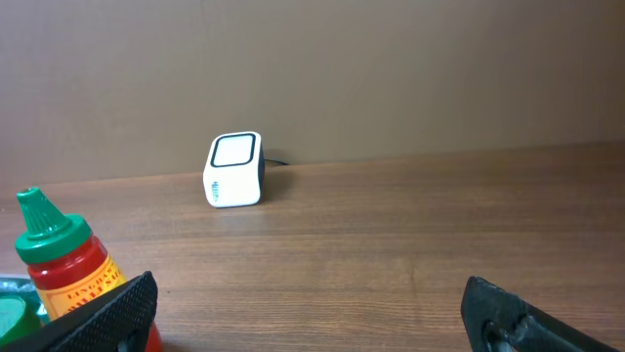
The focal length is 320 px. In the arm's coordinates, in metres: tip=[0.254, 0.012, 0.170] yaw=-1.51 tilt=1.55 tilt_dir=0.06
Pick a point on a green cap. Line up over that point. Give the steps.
Green cap: pixel (57, 234)
Where the gripper would land: below the image
Error right in the image ≈ -0.171 m
Error up in the image ≈ 0.096 m
Image right, in the arm's axes = (cos(yaw), sin(yaw)) = (cos(-1.51), sin(-1.51)) = (0.061, -0.998)
Image up, in the arm's axes = (-sin(yaw), cos(yaw)) = (0.998, 0.061)
Move = error right × image right + error up × image up = -0.171 × (0.061, -0.998) + 0.096 × (0.998, 0.061) = (0.085, 0.177) m
Target = tip + move = (0.254, 0.012) + (0.085, 0.177) = (0.339, 0.189) m
Distance to move = √(0.085² + 0.177²) = 0.196 m
Already lined up (within 0.02 m)? 0.196 ≥ 0.02, so no
